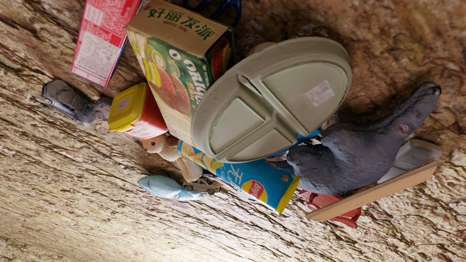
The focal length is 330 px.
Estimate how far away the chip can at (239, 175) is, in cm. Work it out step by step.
Opposite edges: (179, 140), (286, 206)
True size across the line of sight ≈ 21.7 cm
Size in pixels = √((286 − 179)² + (206 − 140)²) = 126 px
Depth = focal length × true size ÷ size in pixels = 330 × 21.7 ÷ 126 = 56.8 cm
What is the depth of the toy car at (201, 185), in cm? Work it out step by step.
Opposite edges: (183, 182), (221, 188)
True size across the line of sight ≈ 9.0 cm
Size in pixels = √((221 − 183)² + (188 − 182)²) = 38 px
Depth = focal length × true size ÷ size in pixels = 330 × 9.0 ÷ 38 = 78.2 cm
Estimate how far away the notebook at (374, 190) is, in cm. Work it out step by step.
Opposite edges: (307, 219), (438, 163)
True size across the line of sight ≈ 24.5 cm
Size in pixels = √((438 − 307)² + (219 − 163)²) = 142 px
Depth = focal length × true size ÷ size in pixels = 330 × 24.5 ÷ 142 = 56.9 cm
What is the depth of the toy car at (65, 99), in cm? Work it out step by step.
Opposite edges: (43, 85), (95, 119)
True size across the line of sight ≈ 11.4 cm
Size in pixels = √((95 − 43)² + (119 − 85)²) = 62 px
Depth = focal length × true size ÷ size in pixels = 330 × 11.4 ÷ 62 = 60.7 cm
